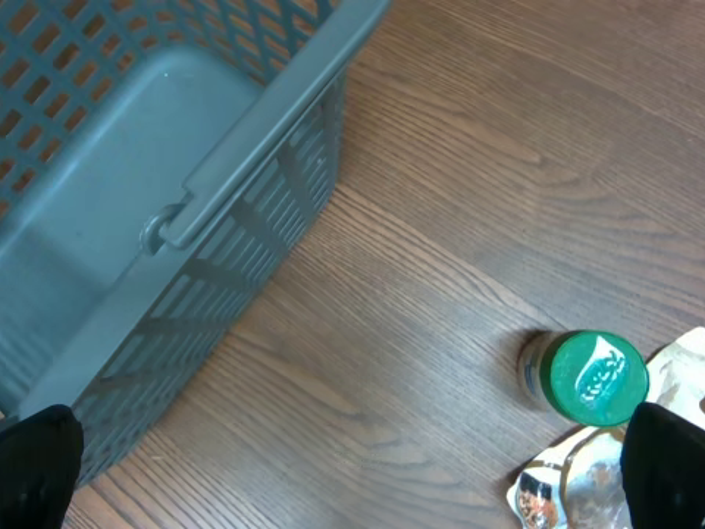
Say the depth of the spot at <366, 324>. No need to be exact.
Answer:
429 millimeters
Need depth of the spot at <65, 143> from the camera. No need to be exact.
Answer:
422 millimeters
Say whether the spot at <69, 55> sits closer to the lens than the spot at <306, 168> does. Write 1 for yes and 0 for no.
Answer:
0
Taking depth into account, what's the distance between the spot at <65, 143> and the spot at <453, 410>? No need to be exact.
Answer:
420 millimeters
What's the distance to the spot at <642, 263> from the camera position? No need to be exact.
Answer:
424 millimeters
